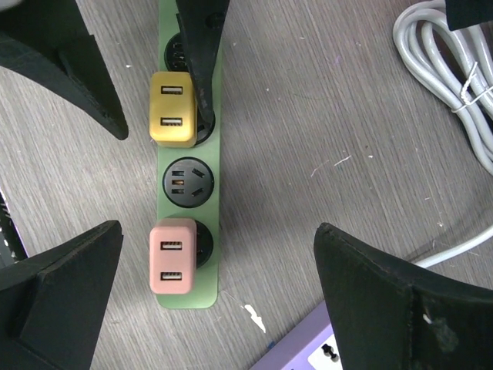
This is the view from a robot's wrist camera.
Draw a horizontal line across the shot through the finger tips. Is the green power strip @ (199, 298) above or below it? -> Below
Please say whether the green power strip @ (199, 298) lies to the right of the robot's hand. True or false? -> False
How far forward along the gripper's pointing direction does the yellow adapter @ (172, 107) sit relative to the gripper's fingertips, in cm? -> ~7.6 cm
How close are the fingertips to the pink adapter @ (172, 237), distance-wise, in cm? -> ~5.2 cm
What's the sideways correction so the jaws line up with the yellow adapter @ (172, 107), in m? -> Left: 0.025 m
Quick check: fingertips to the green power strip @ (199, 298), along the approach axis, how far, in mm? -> ~11 mm
